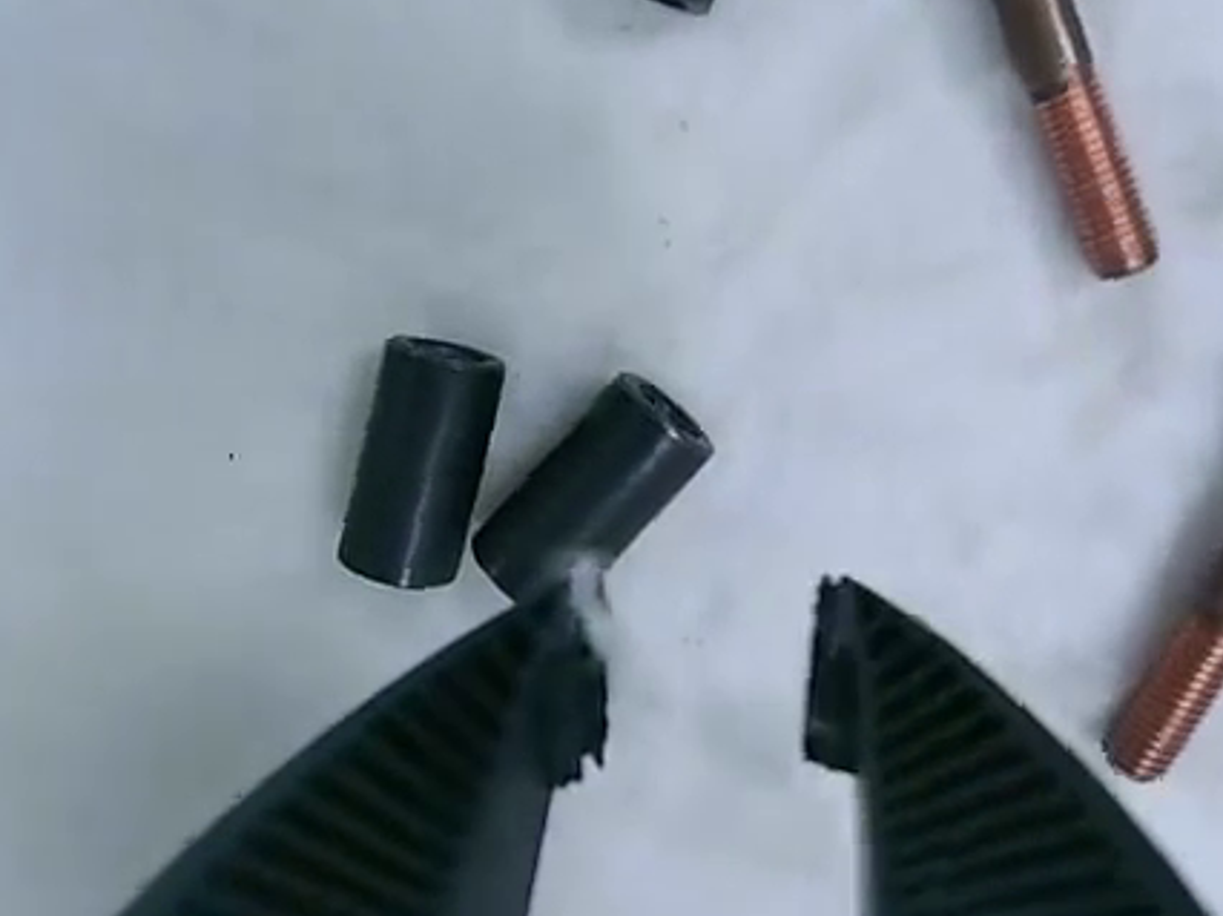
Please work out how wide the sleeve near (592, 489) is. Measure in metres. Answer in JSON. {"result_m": 0.017}
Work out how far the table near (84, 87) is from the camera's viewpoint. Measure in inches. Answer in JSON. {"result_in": 7.8}
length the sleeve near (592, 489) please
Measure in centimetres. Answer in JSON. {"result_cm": 3.7}
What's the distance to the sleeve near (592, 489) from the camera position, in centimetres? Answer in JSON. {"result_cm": 18.2}
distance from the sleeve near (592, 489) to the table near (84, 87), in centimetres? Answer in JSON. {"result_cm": 10.0}
